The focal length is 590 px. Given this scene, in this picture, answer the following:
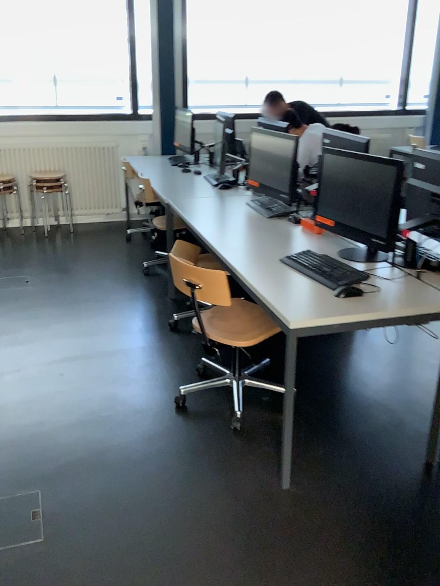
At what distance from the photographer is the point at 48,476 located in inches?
93.6

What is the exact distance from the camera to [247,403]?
292 centimetres

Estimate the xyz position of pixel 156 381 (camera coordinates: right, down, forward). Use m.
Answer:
(-0.34, 0.47, 3.12)

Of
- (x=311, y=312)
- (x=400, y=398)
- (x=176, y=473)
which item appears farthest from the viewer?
(x=400, y=398)

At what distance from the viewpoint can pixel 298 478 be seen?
94.1 inches

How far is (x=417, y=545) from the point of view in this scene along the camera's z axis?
206cm

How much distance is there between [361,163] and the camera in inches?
105

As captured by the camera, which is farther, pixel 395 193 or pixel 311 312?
pixel 395 193

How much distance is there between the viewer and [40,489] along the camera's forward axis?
7.54 ft

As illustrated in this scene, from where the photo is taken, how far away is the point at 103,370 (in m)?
3.21

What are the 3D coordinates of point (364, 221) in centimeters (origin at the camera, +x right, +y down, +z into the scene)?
(66, -33, 270)

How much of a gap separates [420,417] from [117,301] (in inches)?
86.9

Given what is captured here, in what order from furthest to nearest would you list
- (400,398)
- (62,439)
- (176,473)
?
(400,398) → (62,439) → (176,473)

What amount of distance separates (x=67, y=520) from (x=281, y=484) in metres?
0.83

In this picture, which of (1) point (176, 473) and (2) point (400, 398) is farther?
(2) point (400, 398)

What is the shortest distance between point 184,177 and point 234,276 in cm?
226

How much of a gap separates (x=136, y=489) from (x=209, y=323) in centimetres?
80

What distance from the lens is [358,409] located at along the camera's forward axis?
9.47 ft

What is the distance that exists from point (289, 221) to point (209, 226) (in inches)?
20.2

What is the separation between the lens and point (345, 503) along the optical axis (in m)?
2.25

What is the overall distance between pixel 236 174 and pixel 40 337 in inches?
72.7

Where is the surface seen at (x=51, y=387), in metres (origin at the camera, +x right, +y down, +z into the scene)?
(-0.87, 0.49, 3.03)
